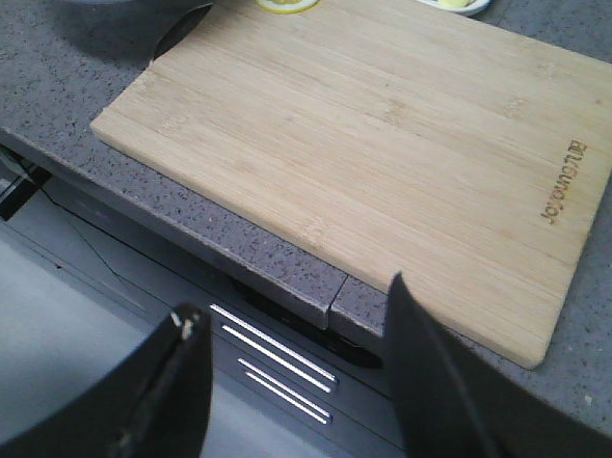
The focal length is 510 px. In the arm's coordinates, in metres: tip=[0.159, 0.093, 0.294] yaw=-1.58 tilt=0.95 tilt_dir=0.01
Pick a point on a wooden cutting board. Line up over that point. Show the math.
Wooden cutting board: at (396, 133)
Spot straight below the gripper: (311, 450)
Error right in the picture ≈ 0.068 m
Error up in the picture ≈ 0.196 m
Picture right, in the arm's axes = (cos(yaw), sin(yaw)) = (cos(-1.58), sin(-1.58)) = (-0.009, -1.000)
Picture up, in the arm's axes = (-sin(yaw), cos(yaw)) = (1.000, -0.009)
Move = error right × picture right + error up × picture up = 0.068 × (-0.009, -1.000) + 0.196 × (1.000, -0.009) = (0.195, -0.070) m
Target = tip + move = (0.159, 0.093) + (0.195, -0.070) = (0.354, 0.023) m
Distance to move = √(0.195² + (-0.070)²) = 0.207 m
Lined up already (within 0.02 m)? 0.207 ≥ 0.02, so no
